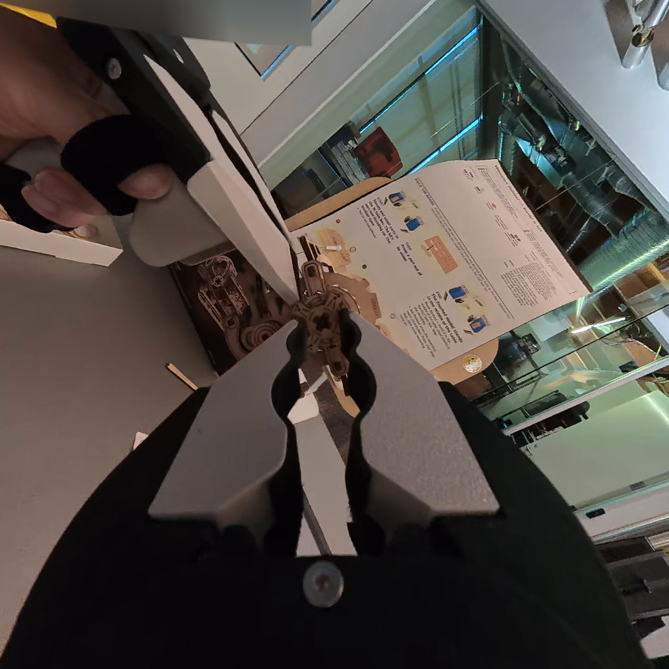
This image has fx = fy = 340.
**Question:** How far is pixel (230, 268) from me, looking through this camera?
**Answer:** The depth is 0.46 m.

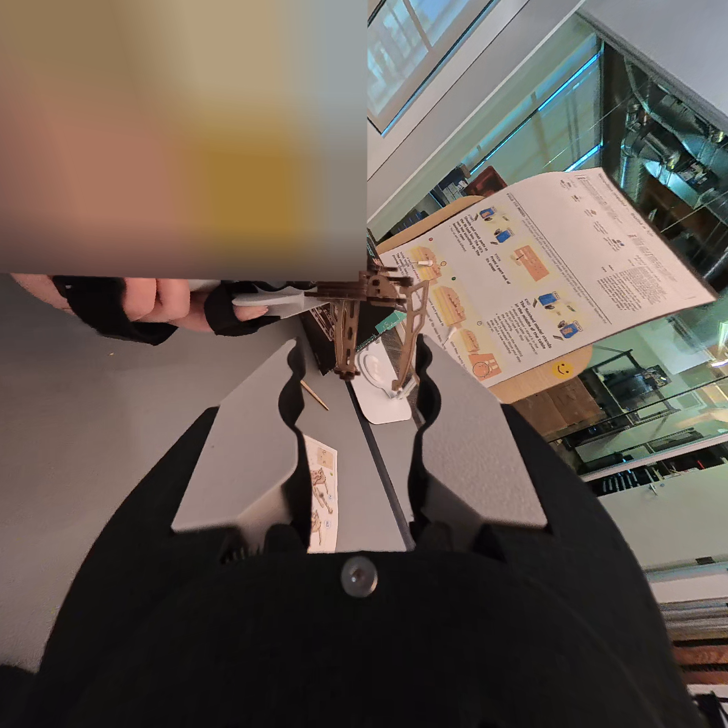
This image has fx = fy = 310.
**Question:** How far is pixel (442, 590) from me, looking through this camera?
**Answer:** The depth is 0.05 m.

